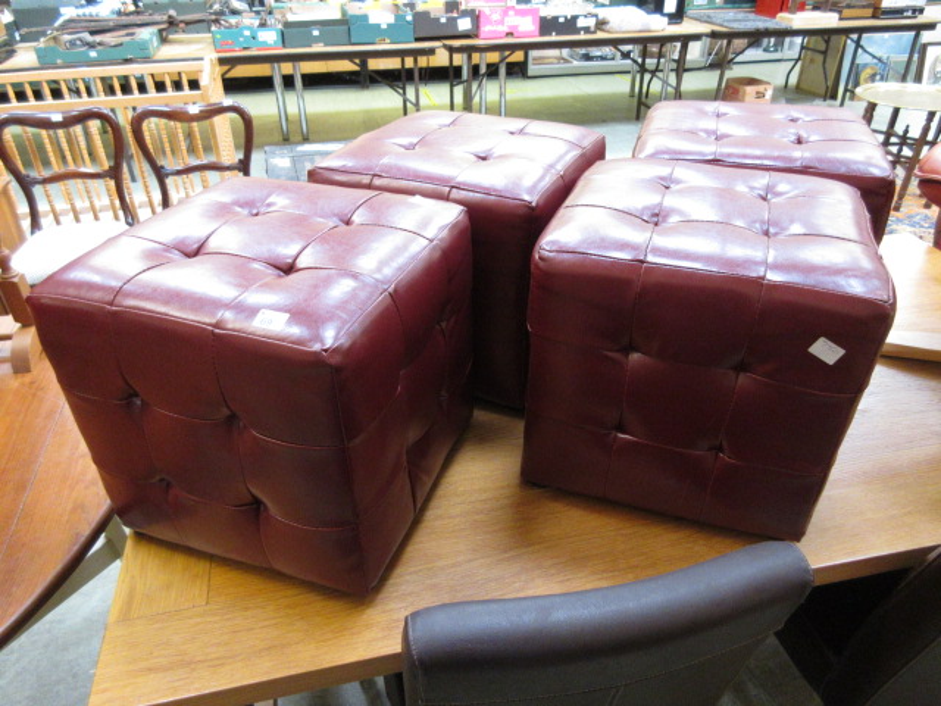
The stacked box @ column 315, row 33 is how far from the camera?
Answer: The stacked box @ column 315, row 33 sits 4.936 m from the camera.
